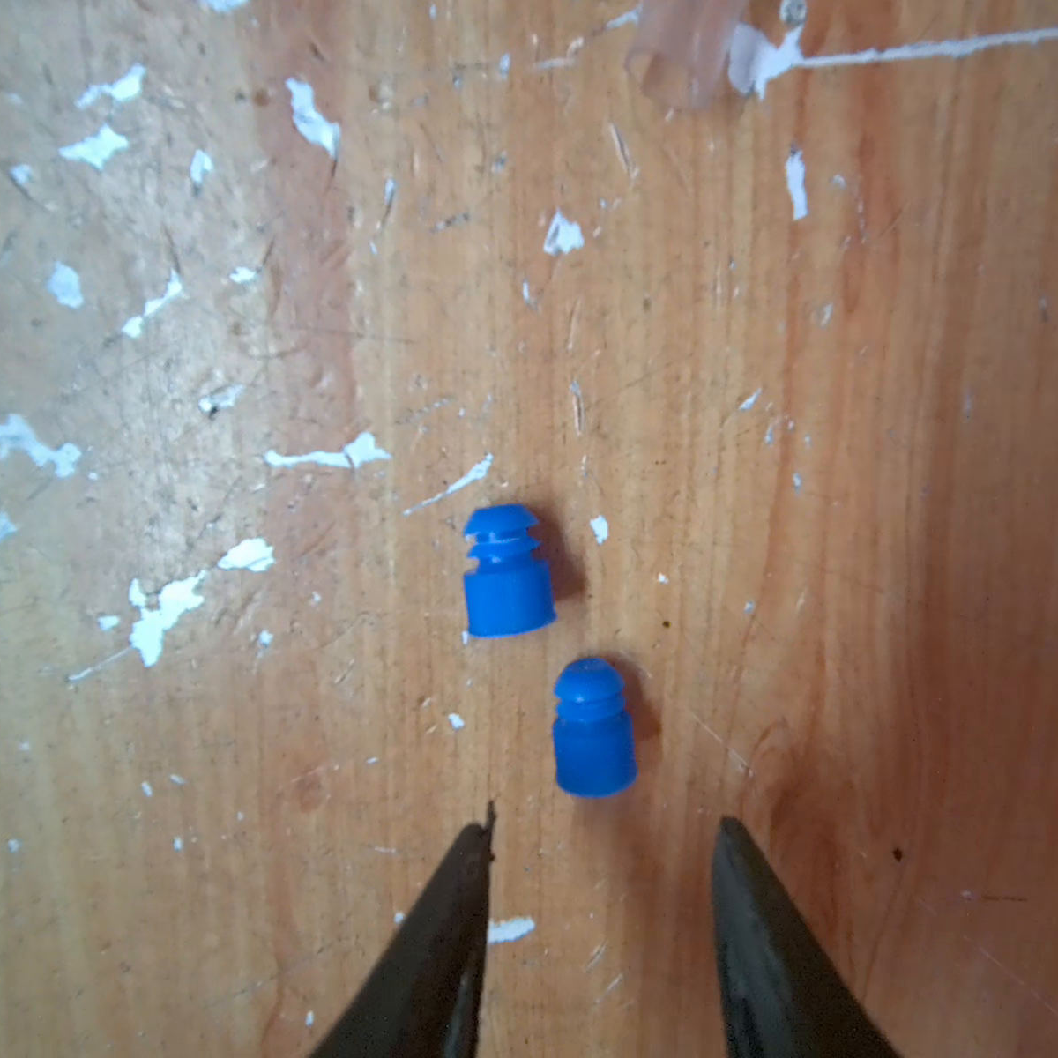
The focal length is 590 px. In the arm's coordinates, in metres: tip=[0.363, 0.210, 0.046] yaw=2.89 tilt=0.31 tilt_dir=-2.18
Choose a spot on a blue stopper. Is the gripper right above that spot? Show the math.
Blue stopper: pixel (595, 729)
Going straight down, the gripper lands at: (597, 784)
Error right in the image ≈ 0.000 m
Error up in the image ≈ 0.009 m
Image right, in the arm's axes = (cos(yaw), sin(yaw)) = (cos(2.89), sin(2.89)) = (-0.969, 0.249)
Image up, in the arm's axes = (-sin(yaw), cos(yaw)) = (-0.249, -0.969)
Move = error right × image right + error up × image up = 0.000 × (-0.969, 0.249) + 0.009 × (-0.249, -0.969) = (-0.002, -0.009) m
New position = tip + move = (0.363, 0.210) + (-0.002, -0.009) = (0.361, 0.201) m
Distance to move = √((-0.002)² + (-0.009)²) = 0.009 m
Lined up (within 0.02 m)? 0.009 < 0.02, so yes
